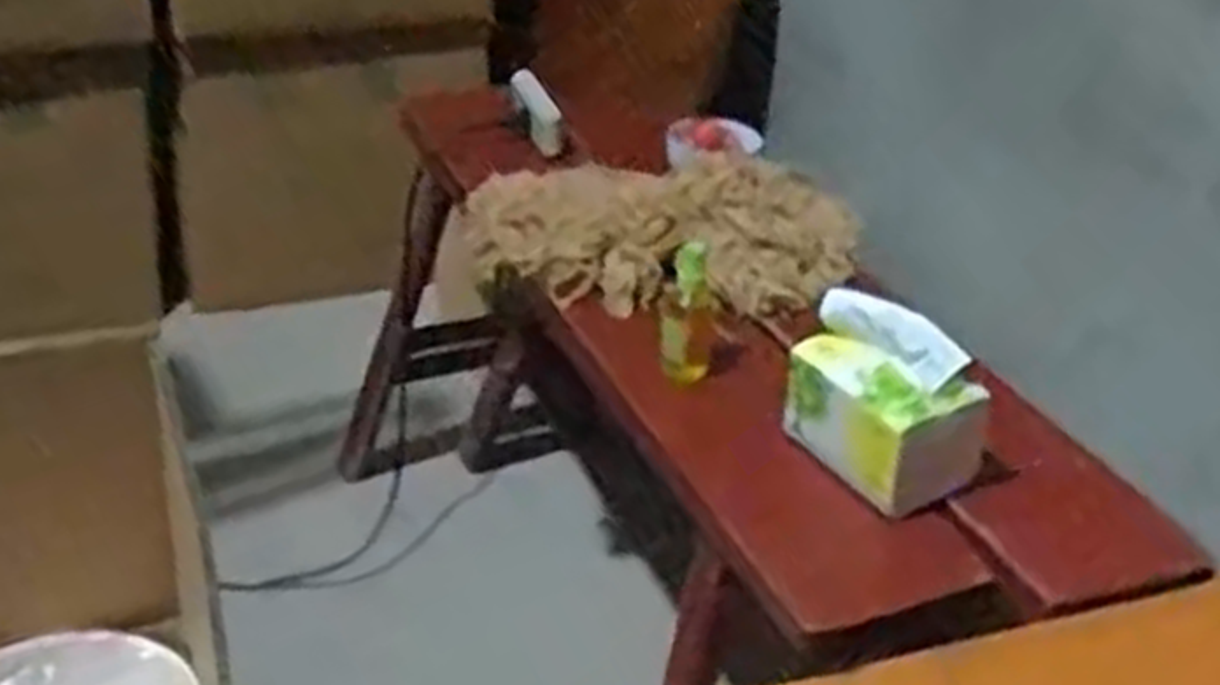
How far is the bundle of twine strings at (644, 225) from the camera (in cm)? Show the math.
Edge pixels: (460, 230), (860, 230)
Real size ≈ 40.3 cm
Size in the image = 860 - 460 = 400 px
Focal length ≈ 1400 px
Depth = focal length · real size / size in the image = 1400 · 40.3 / 400 = 141.0 cm
